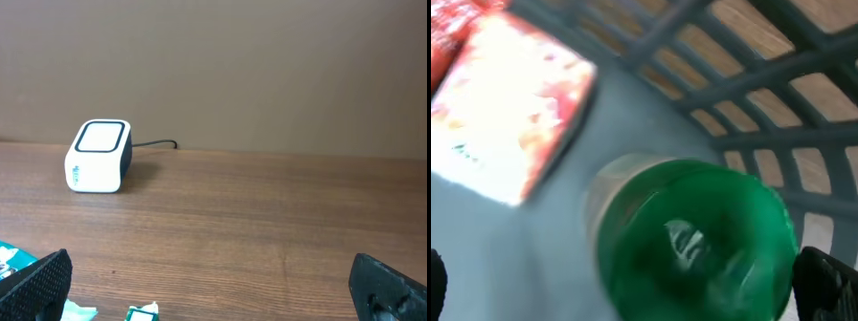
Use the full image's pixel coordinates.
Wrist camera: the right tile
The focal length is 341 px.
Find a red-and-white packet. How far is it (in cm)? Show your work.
Position in the image: (504, 104)
Edges: (446, 79), (560, 143)
Size in the image = sqrt((560 - 446)^2 + (143 - 79)^2) = 131 px
Actual size ≈ 5.9 cm
Distance from the camera = focal length * actual size / size in the image = 341 * 5.9 / 131 = 15.4 cm
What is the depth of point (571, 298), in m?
0.183
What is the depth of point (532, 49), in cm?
16.0
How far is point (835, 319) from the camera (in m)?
0.076
